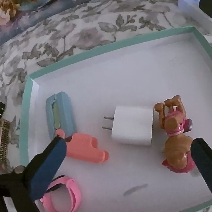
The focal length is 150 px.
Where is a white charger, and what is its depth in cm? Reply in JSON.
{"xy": [134, 129], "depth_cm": 14.8}
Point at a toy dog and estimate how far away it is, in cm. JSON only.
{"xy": [175, 141], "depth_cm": 12.8}
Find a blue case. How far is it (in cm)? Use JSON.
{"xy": [60, 115], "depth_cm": 18.2}
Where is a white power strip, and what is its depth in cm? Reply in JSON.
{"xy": [202, 13], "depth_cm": 22.2}
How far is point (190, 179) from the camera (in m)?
0.136
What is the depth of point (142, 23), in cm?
26.3
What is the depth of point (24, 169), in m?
0.062
